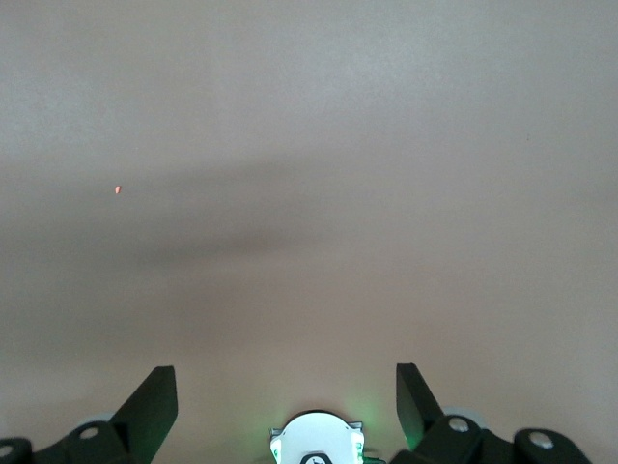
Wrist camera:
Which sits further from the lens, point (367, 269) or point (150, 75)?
point (367, 269)
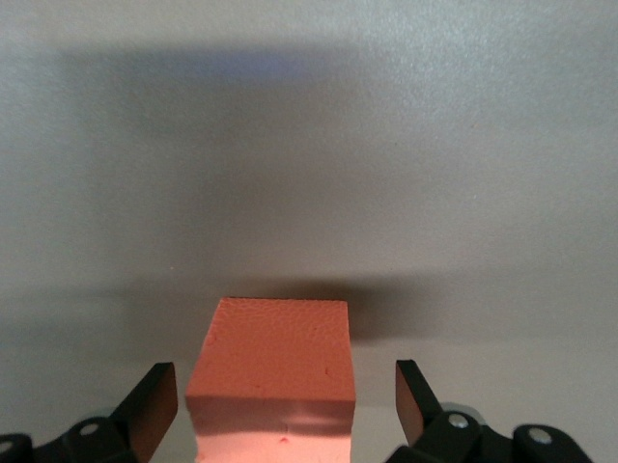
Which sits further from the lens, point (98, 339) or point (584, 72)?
point (98, 339)
